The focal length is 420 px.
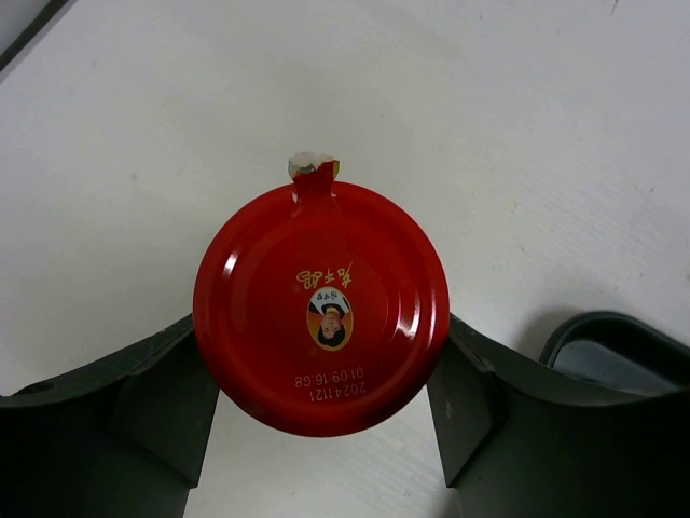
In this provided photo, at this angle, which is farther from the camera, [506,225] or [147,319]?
[506,225]

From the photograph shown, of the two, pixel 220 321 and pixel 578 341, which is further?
pixel 578 341

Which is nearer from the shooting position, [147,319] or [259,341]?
[259,341]

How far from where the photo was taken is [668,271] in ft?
0.857

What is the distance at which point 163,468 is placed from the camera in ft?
0.314

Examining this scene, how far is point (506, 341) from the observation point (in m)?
0.248

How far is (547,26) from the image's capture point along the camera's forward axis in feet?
0.933

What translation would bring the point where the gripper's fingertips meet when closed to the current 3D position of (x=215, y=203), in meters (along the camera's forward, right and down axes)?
(0.100, -0.068, -0.053)

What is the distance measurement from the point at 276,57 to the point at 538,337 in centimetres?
23.8

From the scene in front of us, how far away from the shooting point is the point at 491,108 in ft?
0.891

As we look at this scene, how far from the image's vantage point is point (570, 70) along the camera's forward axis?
280 mm

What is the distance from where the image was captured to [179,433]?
10.5 centimetres

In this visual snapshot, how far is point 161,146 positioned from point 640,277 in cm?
30.7

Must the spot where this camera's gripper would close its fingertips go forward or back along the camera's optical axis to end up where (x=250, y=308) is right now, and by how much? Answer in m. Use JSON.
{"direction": "back", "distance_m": 0.043}

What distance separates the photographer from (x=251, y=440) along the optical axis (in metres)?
0.230

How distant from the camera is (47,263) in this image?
0.238m

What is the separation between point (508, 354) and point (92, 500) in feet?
0.284

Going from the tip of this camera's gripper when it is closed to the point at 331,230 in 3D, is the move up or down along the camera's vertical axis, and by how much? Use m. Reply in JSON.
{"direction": "up", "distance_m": 0.026}

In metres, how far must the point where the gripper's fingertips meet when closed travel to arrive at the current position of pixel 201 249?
0.124

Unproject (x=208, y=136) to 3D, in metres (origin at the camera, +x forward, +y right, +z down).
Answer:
(0.256, -0.079, -0.079)

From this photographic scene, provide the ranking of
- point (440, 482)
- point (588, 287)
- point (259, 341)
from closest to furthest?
point (259, 341) < point (440, 482) < point (588, 287)

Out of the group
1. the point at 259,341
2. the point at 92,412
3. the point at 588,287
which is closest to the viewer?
the point at 92,412

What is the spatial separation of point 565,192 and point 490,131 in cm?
6.2

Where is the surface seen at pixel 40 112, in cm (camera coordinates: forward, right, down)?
(25.2, -18.0, -9.2)

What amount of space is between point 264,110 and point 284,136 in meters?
0.021

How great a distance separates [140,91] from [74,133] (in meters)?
0.047

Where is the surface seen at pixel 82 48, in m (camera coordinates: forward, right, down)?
(0.261, -0.160, -0.136)
